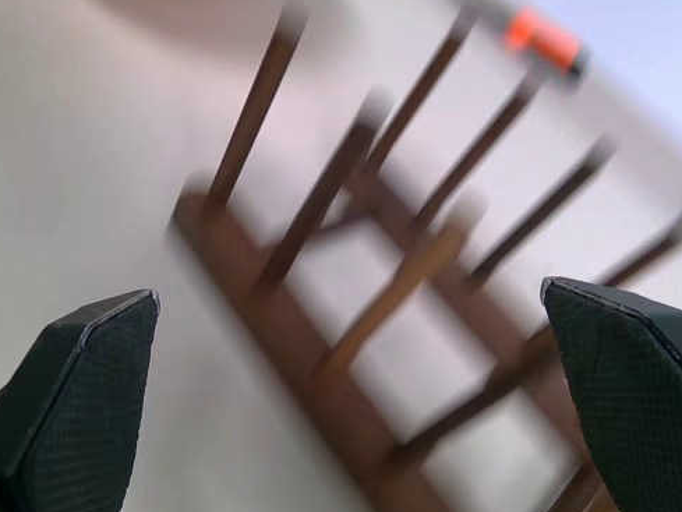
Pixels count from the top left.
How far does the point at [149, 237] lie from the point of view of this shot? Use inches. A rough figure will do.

~9 in

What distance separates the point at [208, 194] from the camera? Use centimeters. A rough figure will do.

~22 cm

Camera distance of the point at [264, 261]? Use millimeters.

~211 mm

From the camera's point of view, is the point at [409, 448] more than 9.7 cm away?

yes

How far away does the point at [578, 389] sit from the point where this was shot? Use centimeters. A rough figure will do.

~9 cm

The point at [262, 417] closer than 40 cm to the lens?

yes

